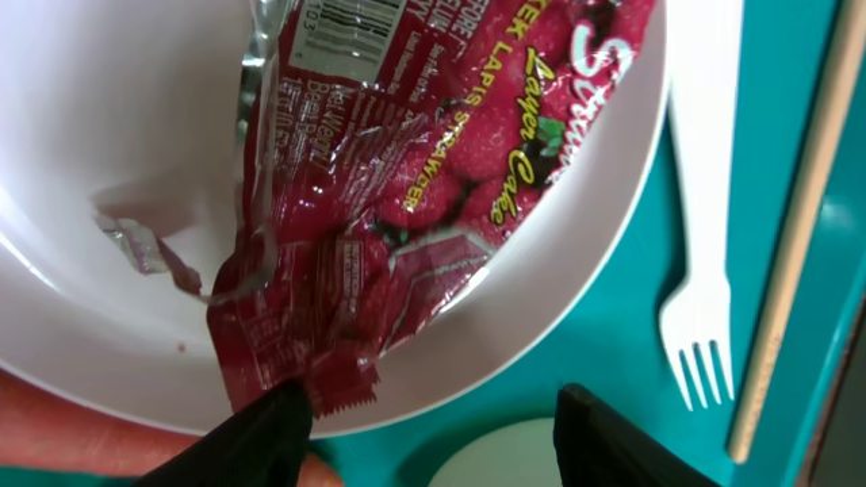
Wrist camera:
> Pick right or left: which way should the white plastic fork seen at (704, 203) move to be centred horizontally in this photo?
(A) right
(B) left
(B)
> Moving the thin wooden chopstick seen at (799, 232) toward the crinkled red wrapper seen at (405, 203): is that a move to the left or to the right in this view?
(A) left
(B) right
(A)
> Is it true that advancing the gripper 9.1 cm would make its fingertips undershoot the white plastic fork seen at (704, 203)?
(A) No
(B) Yes
(A)
> Along the horizontal axis of the image, is the crinkled red wrapper seen at (405, 203) left or right of the teal tray seen at (610, 311)?
(A) right
(B) left
(B)
> From the camera's point of view, does the crinkled red wrapper seen at (405, 203) need to move closer or farther to get to the teal tray seen at (610, 311)?
(A) closer
(B) farther
(B)
> In the photo, is the thin wooden chopstick seen at (799, 232) right or left of the white plate seen at (94, 135)?
(A) right
(B) left
(A)
> For moving the white plate seen at (94, 135) to the teal tray seen at (610, 311), state the direction in the image: up or down.
(A) down
(B) up
(A)
> Would getting the thin wooden chopstick seen at (799, 232) to the crinkled red wrapper seen at (405, 203) involve moving it closer to the camera or farther from the camera?
(A) closer
(B) farther
(A)
